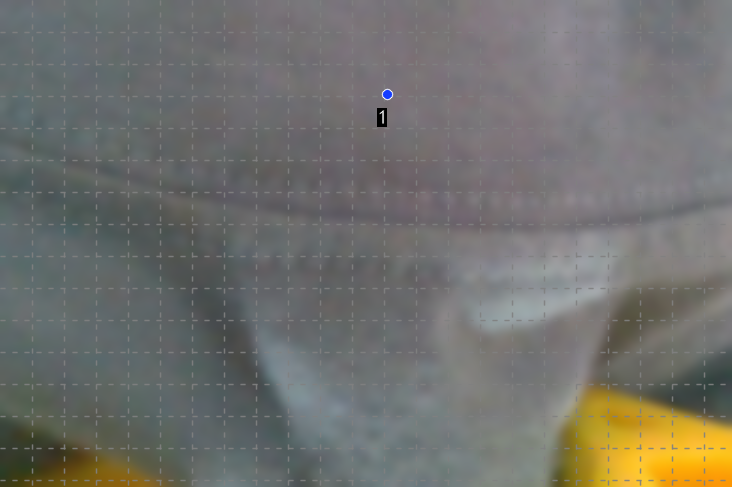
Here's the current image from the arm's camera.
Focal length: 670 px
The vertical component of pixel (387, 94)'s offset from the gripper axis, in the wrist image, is 4.8 centimetres up.
